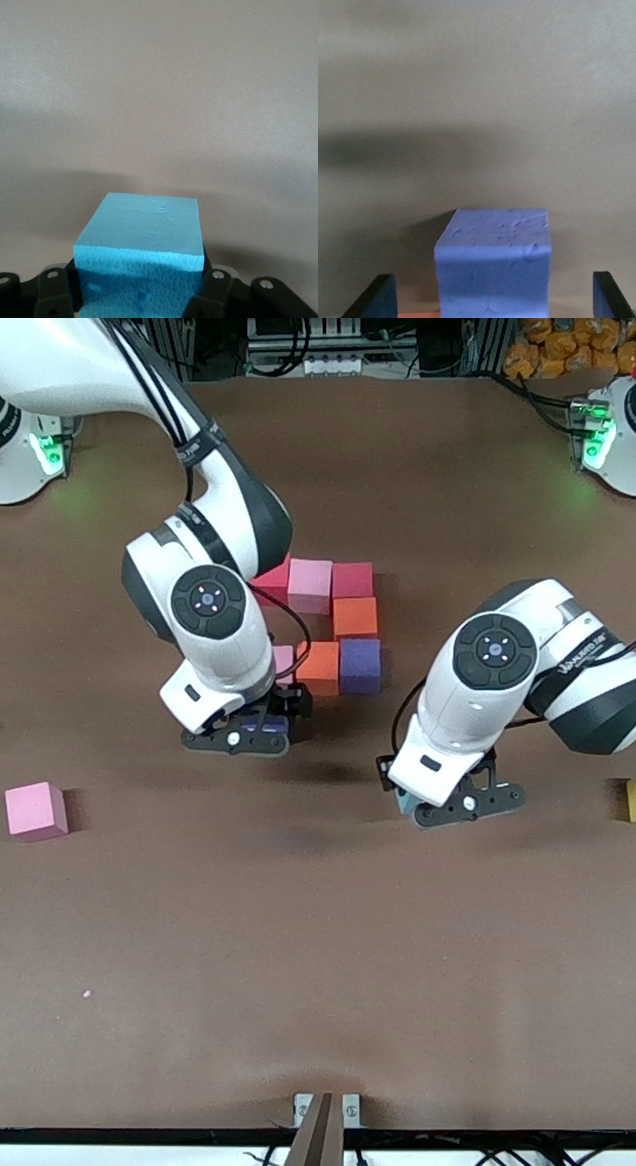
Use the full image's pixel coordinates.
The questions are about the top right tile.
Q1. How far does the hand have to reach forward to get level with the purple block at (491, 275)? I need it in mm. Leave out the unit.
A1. 8

